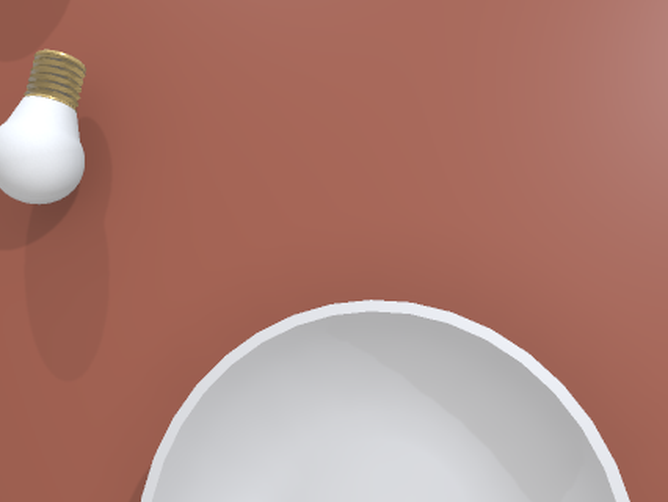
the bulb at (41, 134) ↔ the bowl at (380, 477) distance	5.7 in
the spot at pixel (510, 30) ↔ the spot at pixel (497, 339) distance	4.2 in
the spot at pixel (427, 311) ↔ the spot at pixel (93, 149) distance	5.3 in
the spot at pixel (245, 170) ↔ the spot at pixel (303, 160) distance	0.8 in
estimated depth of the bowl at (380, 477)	7.1 in
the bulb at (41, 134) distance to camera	7.8 in
